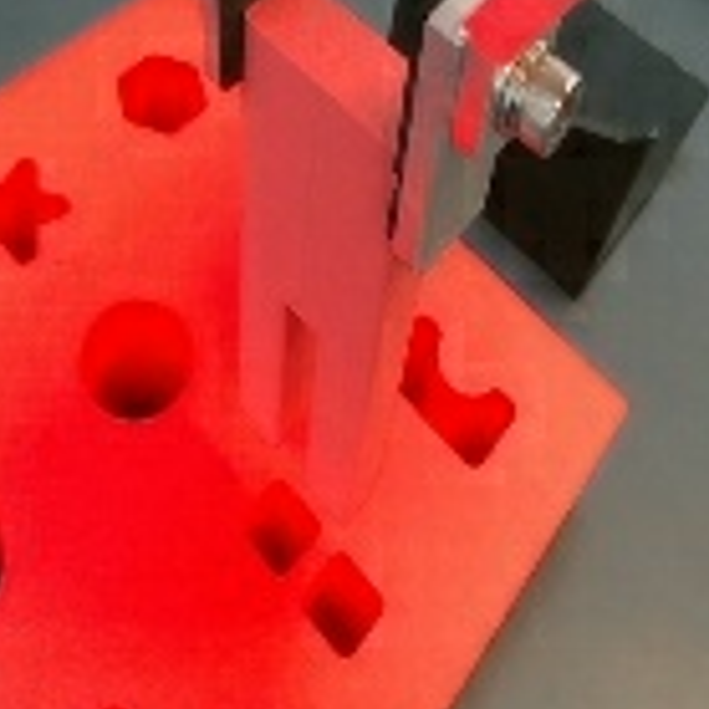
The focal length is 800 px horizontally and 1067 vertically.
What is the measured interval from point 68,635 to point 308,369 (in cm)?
8.3

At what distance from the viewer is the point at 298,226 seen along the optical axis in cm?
16.0

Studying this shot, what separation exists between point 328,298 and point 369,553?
0.088 metres

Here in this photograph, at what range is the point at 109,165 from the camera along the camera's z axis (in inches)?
11.08

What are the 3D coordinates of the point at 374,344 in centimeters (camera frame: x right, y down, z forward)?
(0.4, -0.2, 16.2)

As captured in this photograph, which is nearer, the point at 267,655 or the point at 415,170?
the point at 415,170

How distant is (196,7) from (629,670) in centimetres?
25.3

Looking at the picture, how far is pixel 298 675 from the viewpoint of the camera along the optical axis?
0.216 meters

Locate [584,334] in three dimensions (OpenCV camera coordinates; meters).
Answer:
(0.098, -0.007, 0.352)

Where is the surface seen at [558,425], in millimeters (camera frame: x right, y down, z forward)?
(66, 17, 267)

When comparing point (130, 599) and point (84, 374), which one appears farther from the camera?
point (84, 374)

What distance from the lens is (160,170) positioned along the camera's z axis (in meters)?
0.285

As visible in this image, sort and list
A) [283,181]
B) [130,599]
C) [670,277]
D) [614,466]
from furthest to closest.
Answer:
[670,277]
[614,466]
[130,599]
[283,181]

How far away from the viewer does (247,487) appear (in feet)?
0.778

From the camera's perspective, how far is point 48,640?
20.7cm

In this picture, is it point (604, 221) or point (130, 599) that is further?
point (604, 221)

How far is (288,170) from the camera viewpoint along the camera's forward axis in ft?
0.502

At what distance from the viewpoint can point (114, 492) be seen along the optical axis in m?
0.229

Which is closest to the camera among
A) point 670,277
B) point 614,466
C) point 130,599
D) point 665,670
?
point 130,599

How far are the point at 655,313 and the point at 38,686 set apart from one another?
10.96 inches

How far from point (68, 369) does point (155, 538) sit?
51 millimetres

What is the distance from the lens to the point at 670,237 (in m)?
0.387

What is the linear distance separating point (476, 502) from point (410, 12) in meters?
0.175
